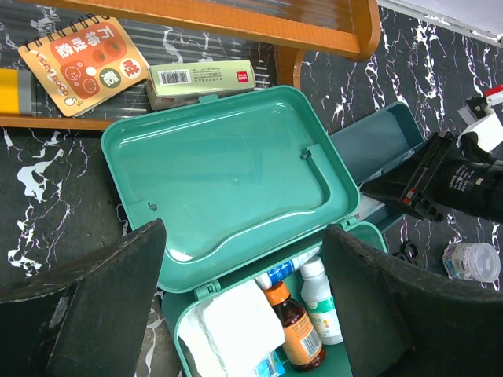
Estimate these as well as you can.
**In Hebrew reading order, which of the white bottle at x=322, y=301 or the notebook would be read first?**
The white bottle.

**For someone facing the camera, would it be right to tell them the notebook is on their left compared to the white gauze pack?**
No.

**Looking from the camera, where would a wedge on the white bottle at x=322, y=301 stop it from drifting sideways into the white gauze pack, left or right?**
Left.

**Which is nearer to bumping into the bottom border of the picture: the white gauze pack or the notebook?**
The white gauze pack.

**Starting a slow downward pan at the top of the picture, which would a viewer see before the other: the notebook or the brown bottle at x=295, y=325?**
The notebook.

